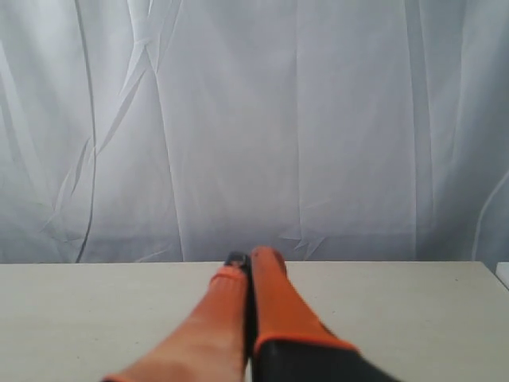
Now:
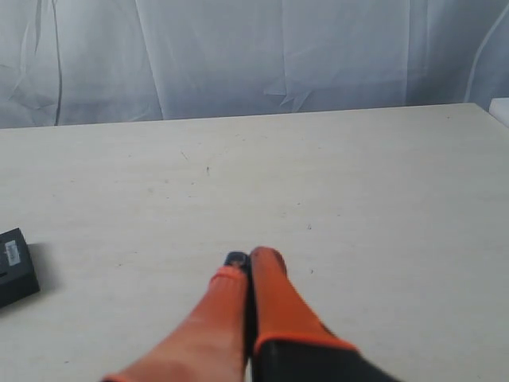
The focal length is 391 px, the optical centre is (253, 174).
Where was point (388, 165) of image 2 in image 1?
[403, 341]
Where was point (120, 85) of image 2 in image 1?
[145, 225]
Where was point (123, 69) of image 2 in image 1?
[150, 212]
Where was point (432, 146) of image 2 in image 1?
[444, 317]
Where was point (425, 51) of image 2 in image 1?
[432, 209]
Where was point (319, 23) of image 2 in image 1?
[332, 181]
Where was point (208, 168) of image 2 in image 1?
hidden
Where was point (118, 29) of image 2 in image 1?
[150, 179]
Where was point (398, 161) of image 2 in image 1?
[412, 336]
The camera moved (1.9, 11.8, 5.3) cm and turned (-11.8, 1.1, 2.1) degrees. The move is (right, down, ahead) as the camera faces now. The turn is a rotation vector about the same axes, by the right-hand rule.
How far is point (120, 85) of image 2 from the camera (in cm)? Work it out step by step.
In image 1: (145, 225)
Lens distortion: small
Corrected for the turn = (145, 225) rotated by (11.8, -1.1, -2.1) degrees = (138, 148)
Parallax in y = 148 - 85 = 63 px
Pixels from centre = 148 - 174 = -26 px
Depth = (focal length × move down - pixels from centre × move ahead) / parallax = (391 × 11.8 - (-26) × 5.3) / 63 = (4613.8 - (-137.8)) / 63 = 4751.6 / 63 = 75.4 cm
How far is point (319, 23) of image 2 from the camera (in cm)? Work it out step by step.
In image 1: (332, 181)
Lens distortion: small
Corrected for the turn = (332, 181) rotated by (11.8, -1.1, -2.1) degrees = (324, 97)
Parallax in y = 97 - 23 = 74 px
Pixels from centre = 97 - 174 = -77 px
Depth = (focal length × move down - pixels from centre × move ahead) / parallax = (391 × 11.8 - (-77) × 5.3) / 74 = (4613.8 - (-408.1)) / 74 = 5021.9 / 74 = 67.9 cm
